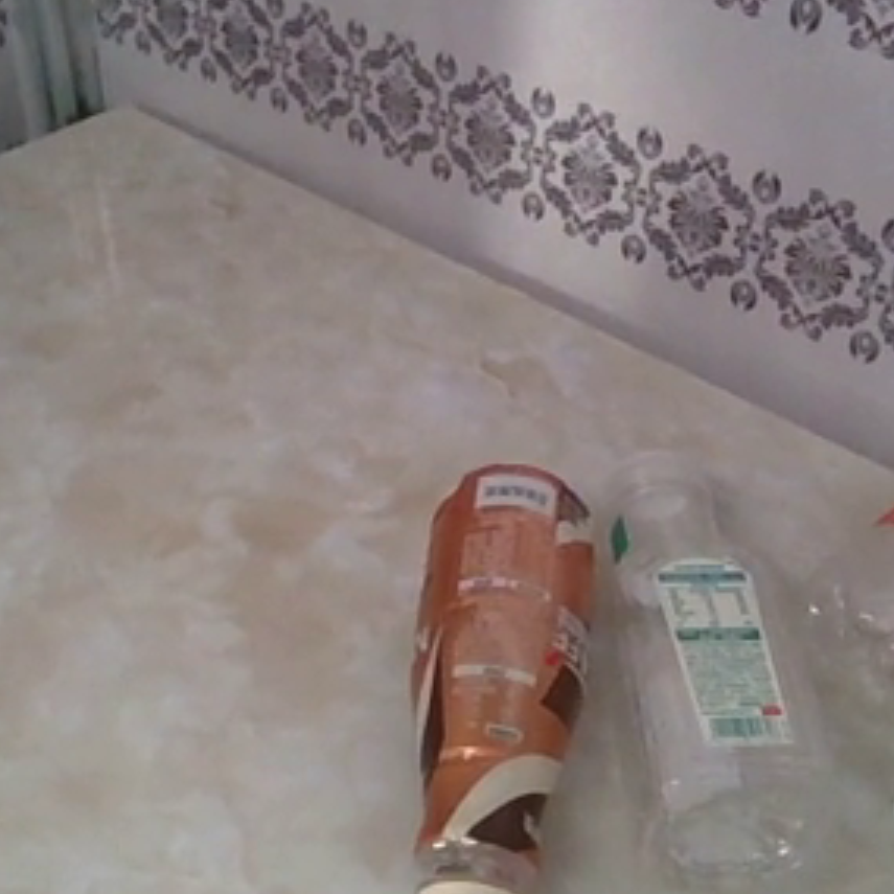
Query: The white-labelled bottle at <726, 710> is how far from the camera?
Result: In camera coordinates, the white-labelled bottle at <726, 710> has a depth of 36.0 cm.
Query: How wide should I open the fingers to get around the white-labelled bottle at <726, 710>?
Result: To grasp the white-labelled bottle at <726, 710>, the gripper must open about 5.6 cm.
